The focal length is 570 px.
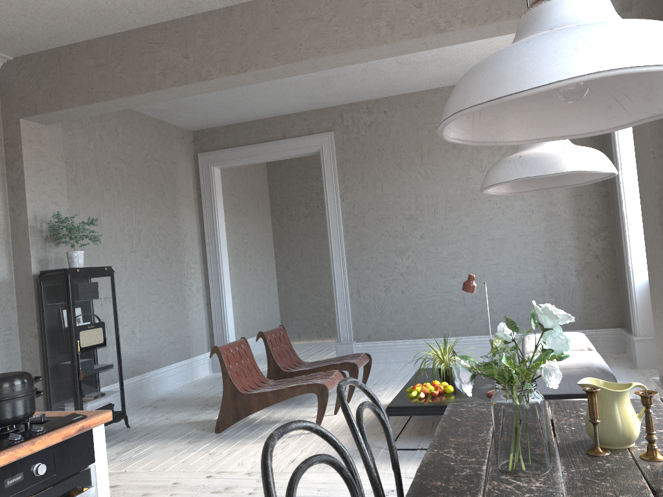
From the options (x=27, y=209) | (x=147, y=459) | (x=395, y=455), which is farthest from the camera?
(x=27, y=209)

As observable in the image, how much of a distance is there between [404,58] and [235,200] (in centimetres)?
405

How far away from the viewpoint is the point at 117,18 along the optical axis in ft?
14.3

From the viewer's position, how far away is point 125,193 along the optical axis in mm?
6398

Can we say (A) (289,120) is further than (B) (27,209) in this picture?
Yes

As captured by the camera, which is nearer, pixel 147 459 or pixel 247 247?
pixel 147 459

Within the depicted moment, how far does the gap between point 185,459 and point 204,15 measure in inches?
130

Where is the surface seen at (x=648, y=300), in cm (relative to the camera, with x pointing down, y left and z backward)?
(50, -280, -551)

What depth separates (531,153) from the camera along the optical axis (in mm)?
1539

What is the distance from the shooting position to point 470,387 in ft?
4.81

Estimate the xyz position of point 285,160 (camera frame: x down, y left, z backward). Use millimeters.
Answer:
(-1543, 1240, -10009)

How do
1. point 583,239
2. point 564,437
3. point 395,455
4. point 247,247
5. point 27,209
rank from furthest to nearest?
point 247,247, point 583,239, point 27,209, point 395,455, point 564,437

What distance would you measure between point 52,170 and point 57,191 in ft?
0.64

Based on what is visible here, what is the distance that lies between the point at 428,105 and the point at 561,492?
6135 mm

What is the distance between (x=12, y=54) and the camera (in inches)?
190

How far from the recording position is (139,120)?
6767mm

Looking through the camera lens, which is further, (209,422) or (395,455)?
(209,422)

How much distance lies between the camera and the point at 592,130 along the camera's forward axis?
96cm

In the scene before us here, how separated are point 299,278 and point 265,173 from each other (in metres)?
1.93

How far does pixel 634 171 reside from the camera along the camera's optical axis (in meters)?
5.54

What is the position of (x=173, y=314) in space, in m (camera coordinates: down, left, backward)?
(0.81, 2.24, -7.02)

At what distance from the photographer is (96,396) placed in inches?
190

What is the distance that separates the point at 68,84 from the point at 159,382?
3.46m
